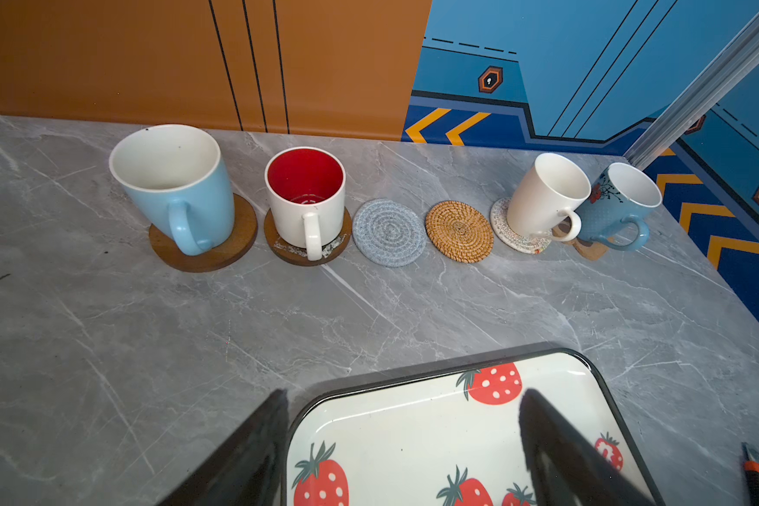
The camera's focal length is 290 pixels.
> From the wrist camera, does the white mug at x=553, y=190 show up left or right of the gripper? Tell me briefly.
That's right.
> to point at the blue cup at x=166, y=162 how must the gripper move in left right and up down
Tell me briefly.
0.24 meters left and 0.02 meters up in the gripper's frame.
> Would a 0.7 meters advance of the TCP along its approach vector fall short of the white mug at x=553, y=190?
No
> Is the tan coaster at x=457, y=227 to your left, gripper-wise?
No
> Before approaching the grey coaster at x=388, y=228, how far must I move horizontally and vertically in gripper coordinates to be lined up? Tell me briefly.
It's 0.02 meters left and 0.08 meters down.
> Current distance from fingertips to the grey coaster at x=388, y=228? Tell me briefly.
Estimated at 0.33 meters.
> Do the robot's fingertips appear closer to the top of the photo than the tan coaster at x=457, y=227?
No.
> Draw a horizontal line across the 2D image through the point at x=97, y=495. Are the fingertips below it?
No.
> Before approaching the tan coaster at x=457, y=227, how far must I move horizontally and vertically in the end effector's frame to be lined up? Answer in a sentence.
It's 0.08 meters right and 0.09 meters down in the gripper's frame.
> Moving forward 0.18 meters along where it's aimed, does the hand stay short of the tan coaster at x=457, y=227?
Yes
